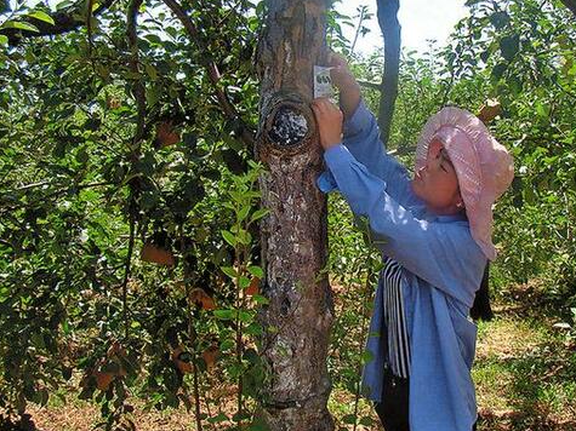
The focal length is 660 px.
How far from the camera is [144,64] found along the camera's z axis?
6.16 feet

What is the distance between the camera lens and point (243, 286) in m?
1.47

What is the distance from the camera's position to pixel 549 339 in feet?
19.4

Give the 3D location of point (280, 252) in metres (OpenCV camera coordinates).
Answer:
(-0.02, 0.09, 1.57)

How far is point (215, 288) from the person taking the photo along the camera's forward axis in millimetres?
2616

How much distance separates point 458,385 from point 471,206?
0.48m

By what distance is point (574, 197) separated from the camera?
405cm

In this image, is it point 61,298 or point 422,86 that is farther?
point 422,86

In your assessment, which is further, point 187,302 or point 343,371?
point 187,302

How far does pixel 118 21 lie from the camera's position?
103 inches

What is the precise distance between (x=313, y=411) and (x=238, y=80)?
3.60 feet

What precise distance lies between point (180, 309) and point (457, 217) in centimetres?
124

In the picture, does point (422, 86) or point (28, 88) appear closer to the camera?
point (28, 88)

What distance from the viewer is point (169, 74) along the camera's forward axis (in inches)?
79.7

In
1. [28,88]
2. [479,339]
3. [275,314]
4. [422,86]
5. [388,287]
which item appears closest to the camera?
[275,314]

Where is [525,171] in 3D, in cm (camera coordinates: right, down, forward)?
(95, -18, 257)

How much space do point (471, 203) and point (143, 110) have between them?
1.14m

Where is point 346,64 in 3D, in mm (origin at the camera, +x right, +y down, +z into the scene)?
(167, -433, 1890)

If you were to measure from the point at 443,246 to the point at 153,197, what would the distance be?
36.6 inches

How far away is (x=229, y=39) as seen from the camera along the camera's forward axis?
223 cm

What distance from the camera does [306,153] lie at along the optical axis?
1.56 metres

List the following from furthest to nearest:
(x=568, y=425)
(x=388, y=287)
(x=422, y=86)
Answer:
(x=422, y=86), (x=568, y=425), (x=388, y=287)

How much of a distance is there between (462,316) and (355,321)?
1.03 feet
